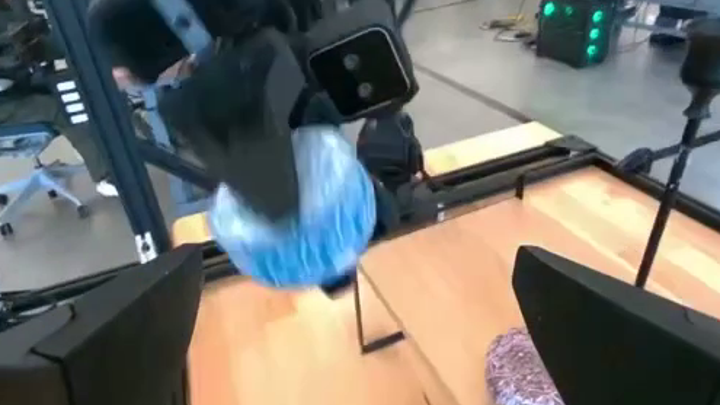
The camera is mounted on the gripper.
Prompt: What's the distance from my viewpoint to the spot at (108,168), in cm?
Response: 54.1 centimeters

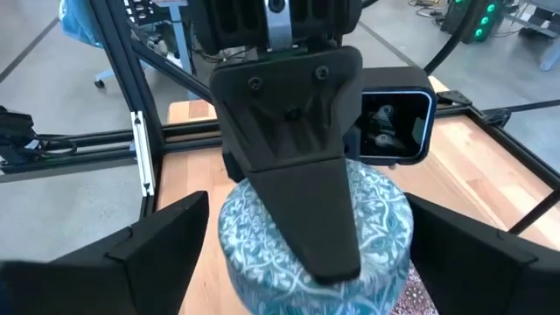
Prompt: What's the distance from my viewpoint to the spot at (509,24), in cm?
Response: 311.2 centimeters

